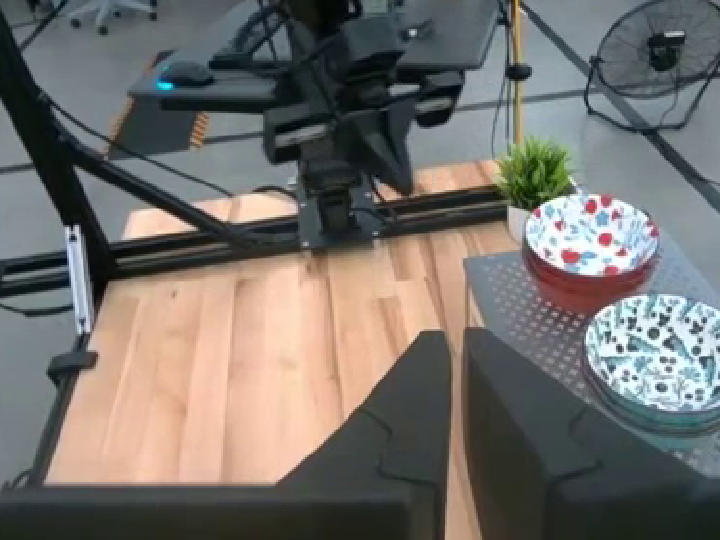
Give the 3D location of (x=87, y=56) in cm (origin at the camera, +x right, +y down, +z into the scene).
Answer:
(-176.5, -138.9, 409.5)

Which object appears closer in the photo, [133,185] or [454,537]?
[454,537]

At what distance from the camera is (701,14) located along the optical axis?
7.999 feet

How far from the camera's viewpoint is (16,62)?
0.763m

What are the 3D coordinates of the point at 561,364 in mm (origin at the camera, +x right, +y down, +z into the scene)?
(182, 84, 553)

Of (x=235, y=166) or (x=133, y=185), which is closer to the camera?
(x=133, y=185)

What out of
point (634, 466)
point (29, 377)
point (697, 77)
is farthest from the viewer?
point (697, 77)

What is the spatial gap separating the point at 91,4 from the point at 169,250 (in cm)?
431.8

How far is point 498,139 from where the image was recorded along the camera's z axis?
279.0cm

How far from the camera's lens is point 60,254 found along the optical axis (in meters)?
0.981

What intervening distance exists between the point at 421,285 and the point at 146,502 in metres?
0.852

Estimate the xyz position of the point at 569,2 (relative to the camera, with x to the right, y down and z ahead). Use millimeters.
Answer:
(1394, -1775, 3993)

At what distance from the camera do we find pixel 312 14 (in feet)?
1.746

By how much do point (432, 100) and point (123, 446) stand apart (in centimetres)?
51.8

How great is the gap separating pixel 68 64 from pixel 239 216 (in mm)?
3625

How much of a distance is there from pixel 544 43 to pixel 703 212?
69.04 inches

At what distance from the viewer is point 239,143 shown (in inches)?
120.41

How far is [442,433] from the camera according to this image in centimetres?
6.9

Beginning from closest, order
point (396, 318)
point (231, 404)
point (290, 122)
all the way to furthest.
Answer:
point (290, 122) → point (231, 404) → point (396, 318)

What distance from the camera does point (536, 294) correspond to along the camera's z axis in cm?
62.2

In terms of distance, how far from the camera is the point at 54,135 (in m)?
0.815

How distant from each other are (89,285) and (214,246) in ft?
0.601

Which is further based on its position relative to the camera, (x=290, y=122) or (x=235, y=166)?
(x=235, y=166)
